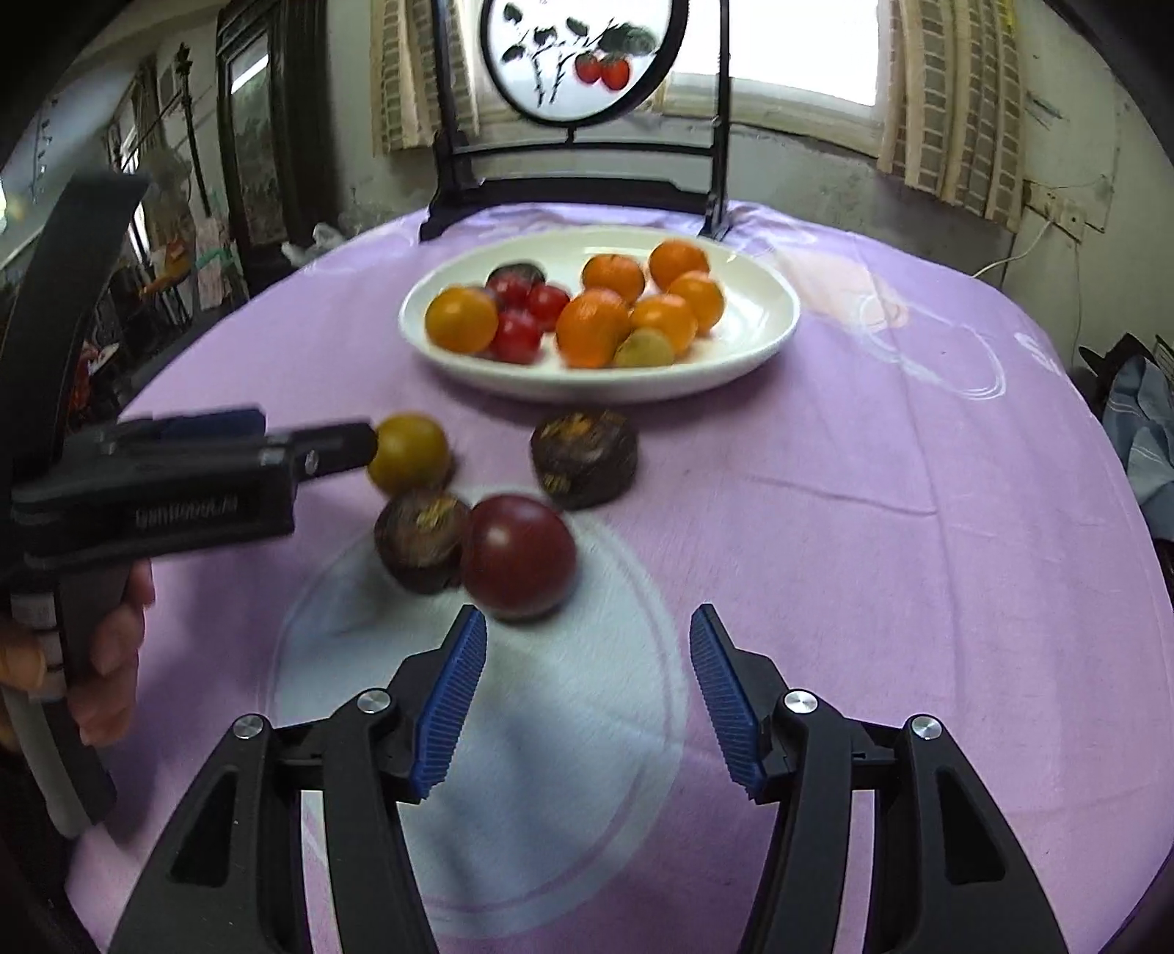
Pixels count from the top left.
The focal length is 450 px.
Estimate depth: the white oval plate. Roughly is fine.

27 cm

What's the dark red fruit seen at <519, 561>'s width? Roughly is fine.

4 cm

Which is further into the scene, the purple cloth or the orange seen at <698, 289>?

The orange

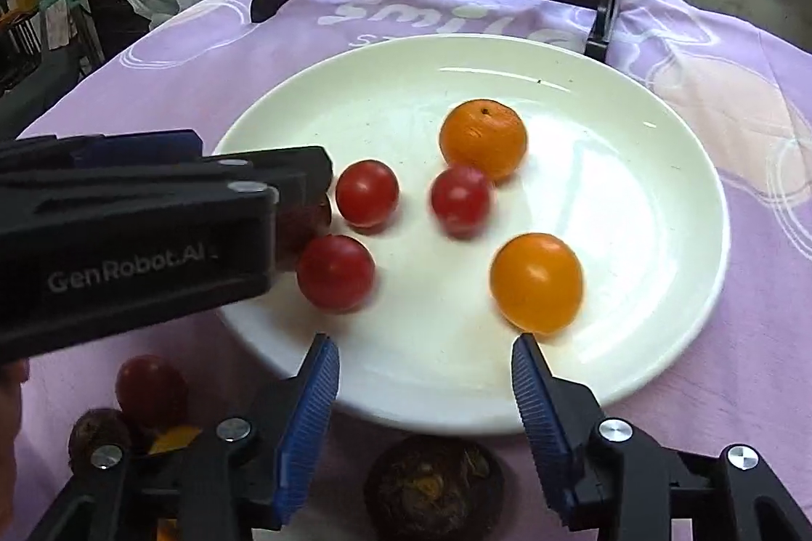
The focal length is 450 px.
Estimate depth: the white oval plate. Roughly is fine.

23 cm

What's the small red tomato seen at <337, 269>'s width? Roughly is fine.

3 cm

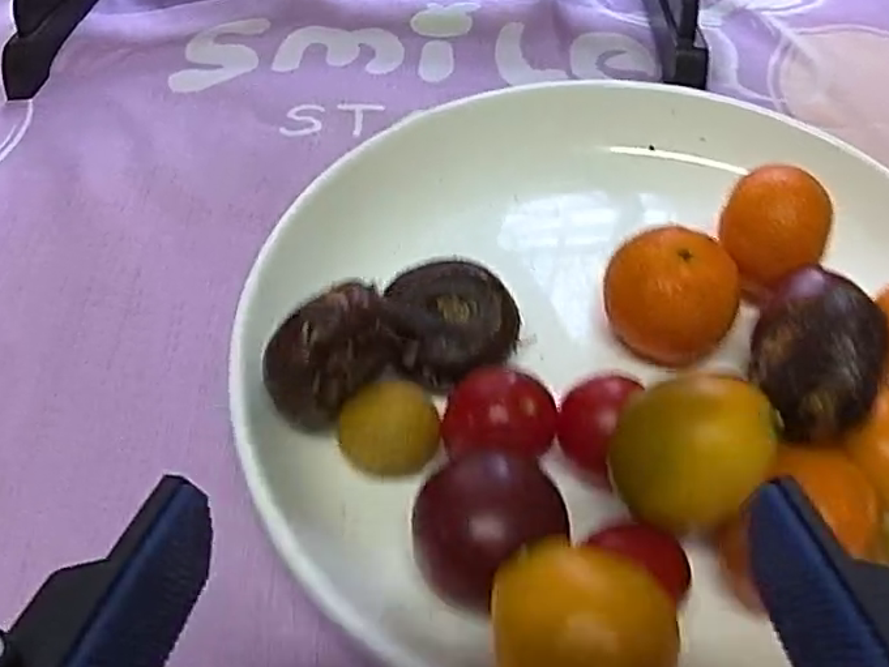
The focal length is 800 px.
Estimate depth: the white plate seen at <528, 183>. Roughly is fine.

30 cm

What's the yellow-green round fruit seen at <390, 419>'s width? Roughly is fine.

3 cm

